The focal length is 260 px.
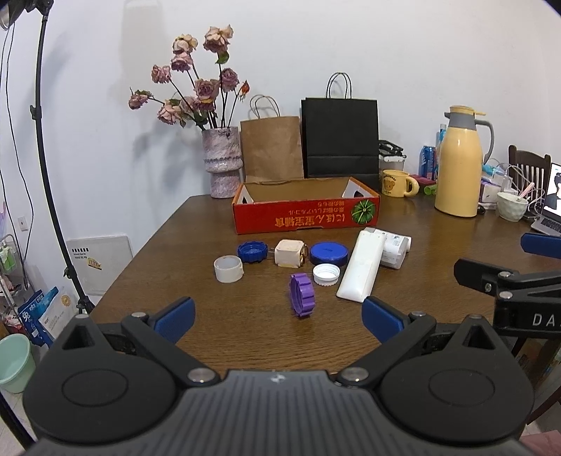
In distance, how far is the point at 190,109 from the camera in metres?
0.788

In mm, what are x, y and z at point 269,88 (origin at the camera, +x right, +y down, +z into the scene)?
(-36, -529, 849)

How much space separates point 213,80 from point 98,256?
3.225ft

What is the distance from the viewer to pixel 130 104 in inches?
26.51

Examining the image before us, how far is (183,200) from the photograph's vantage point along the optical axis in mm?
1000

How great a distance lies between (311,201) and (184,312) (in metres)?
0.462

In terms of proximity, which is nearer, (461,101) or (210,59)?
(210,59)

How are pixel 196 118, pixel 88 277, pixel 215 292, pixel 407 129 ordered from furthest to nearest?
pixel 88 277 > pixel 407 129 > pixel 196 118 > pixel 215 292

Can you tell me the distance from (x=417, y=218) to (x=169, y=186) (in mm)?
891

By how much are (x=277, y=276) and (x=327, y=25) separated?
940 millimetres

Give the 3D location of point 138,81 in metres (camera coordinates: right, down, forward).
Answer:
(-0.556, -0.602, 0.792)

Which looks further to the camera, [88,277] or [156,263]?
[88,277]

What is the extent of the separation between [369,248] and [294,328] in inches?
6.90

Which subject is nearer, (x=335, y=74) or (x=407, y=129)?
(x=335, y=74)

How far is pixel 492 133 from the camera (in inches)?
19.75

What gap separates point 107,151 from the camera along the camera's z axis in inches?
35.15

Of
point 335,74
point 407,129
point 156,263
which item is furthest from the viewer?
point 407,129

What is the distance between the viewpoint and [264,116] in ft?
2.914

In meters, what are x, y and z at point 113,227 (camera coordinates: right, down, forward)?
(-0.761, -0.030, 1.026)

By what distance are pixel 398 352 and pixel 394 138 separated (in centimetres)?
105.6

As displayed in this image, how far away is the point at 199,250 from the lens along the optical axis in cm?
52.1

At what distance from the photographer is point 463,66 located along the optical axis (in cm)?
79.0

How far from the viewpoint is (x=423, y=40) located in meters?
0.755
